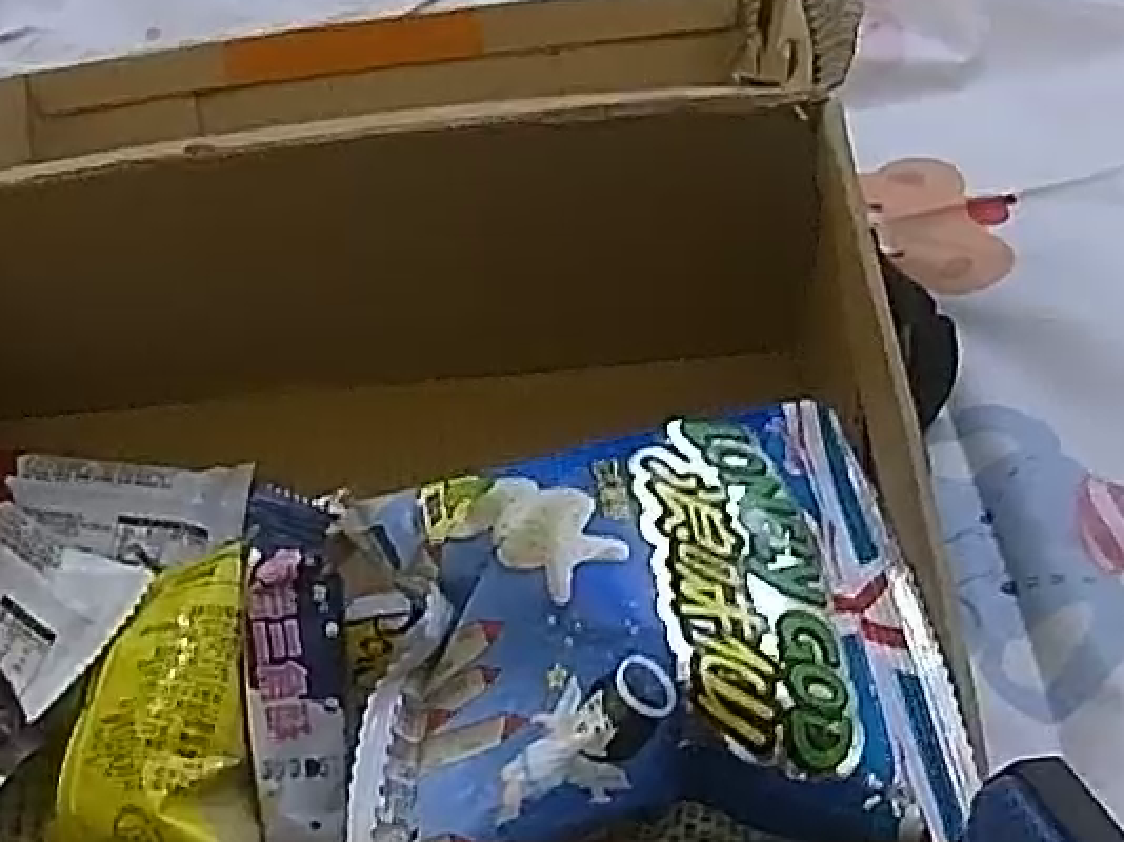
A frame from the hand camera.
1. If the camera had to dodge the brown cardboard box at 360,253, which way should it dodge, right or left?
right
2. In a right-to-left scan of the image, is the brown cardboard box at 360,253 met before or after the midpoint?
after
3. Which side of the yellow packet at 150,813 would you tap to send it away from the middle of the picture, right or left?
right
